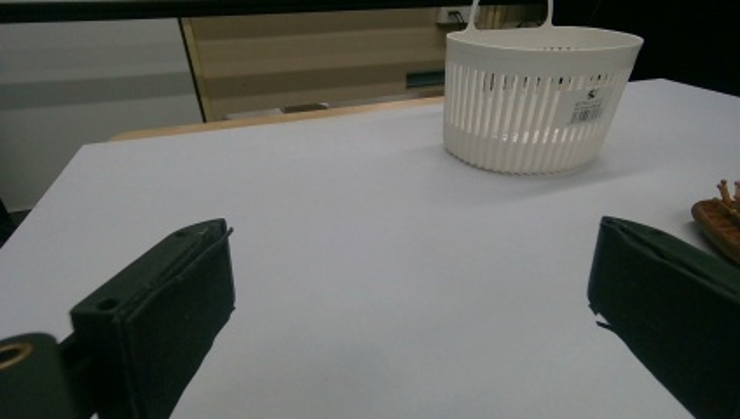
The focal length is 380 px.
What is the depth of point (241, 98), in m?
1.398
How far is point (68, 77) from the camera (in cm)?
116.1
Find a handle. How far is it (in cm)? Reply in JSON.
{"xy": [472, 28], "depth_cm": 34.0}
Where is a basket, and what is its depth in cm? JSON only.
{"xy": [534, 79], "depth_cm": 27.4}
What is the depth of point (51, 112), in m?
1.195
